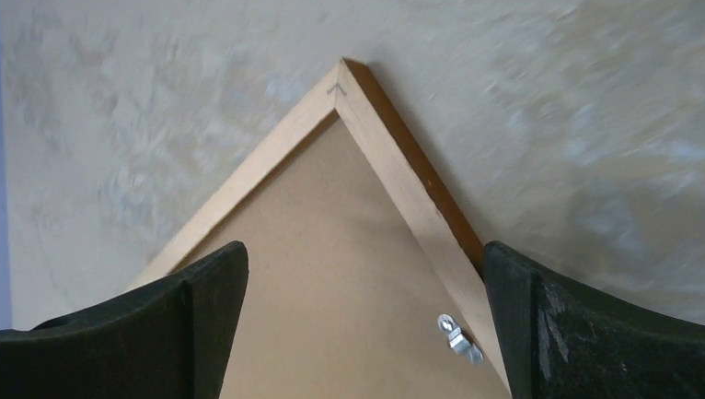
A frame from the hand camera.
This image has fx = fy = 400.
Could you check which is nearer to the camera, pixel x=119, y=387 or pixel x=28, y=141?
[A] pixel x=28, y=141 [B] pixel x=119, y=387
[B]
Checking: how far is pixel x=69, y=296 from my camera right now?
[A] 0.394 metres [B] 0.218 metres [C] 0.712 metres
[A]
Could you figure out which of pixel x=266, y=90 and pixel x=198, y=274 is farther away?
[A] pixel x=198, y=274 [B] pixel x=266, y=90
[B]
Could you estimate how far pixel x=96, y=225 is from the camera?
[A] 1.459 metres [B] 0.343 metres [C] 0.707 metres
[B]
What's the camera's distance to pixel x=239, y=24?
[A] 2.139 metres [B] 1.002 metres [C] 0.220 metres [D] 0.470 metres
[C]
